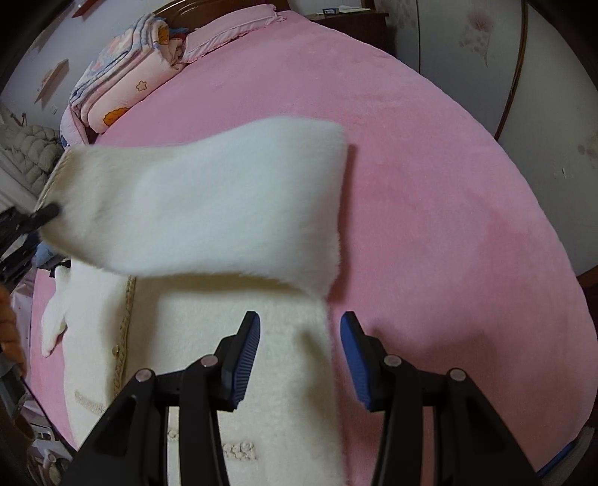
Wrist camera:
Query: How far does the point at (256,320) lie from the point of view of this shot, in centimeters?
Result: 11.0
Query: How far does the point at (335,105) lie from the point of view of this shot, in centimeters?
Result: 27.9
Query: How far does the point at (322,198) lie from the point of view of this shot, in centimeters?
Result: 19.1
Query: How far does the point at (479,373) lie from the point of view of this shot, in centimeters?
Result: 11.6
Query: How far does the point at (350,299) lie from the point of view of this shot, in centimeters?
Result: 16.9
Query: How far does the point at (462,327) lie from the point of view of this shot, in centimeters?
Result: 13.5
